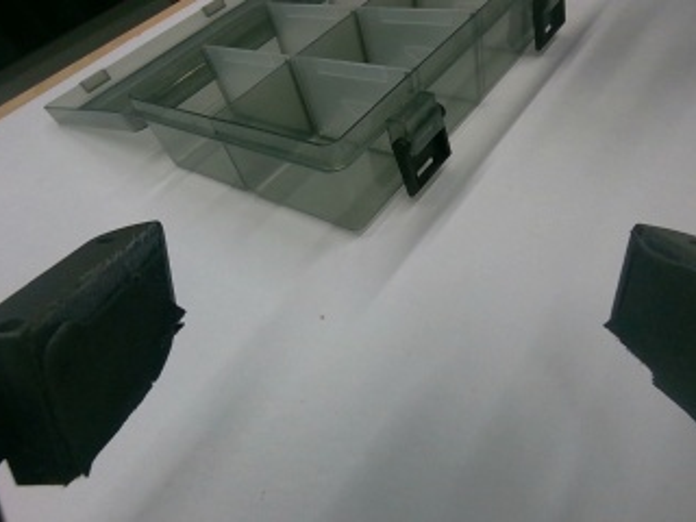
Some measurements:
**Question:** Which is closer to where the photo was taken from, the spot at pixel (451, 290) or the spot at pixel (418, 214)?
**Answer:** The spot at pixel (451, 290) is the nearer one.

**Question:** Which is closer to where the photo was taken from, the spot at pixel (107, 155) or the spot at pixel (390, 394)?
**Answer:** The spot at pixel (390, 394) is the nearer one.

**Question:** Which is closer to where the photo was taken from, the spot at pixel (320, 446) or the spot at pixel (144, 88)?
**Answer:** The spot at pixel (320, 446) is the nearer one.

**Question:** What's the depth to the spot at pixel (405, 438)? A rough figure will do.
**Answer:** Depth: 126 millimeters.

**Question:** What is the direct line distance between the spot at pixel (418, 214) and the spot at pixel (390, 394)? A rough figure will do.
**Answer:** Best guess: 74 millimeters.

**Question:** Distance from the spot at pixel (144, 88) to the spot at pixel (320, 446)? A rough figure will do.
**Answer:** Around 184 millimeters, point to point.

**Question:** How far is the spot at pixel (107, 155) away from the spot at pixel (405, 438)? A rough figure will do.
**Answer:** It's about 241 millimeters.

